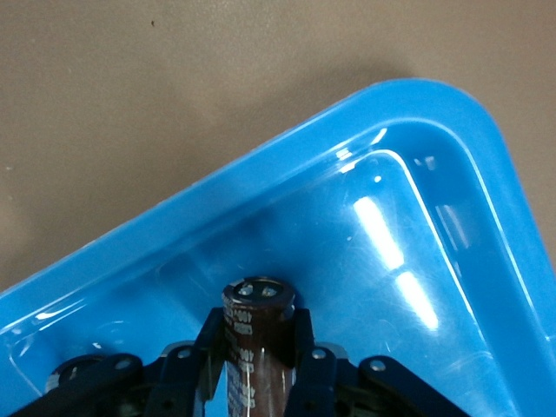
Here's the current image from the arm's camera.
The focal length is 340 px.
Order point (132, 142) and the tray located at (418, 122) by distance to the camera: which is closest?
The tray located at (418, 122).
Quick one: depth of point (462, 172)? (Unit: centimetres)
11.6 centimetres.
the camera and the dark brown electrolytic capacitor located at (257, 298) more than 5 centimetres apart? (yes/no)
Yes.
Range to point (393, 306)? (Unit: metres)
0.158 metres.
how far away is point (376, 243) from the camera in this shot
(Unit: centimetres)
15.0 centimetres.
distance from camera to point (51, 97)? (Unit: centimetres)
13.9 centimetres.
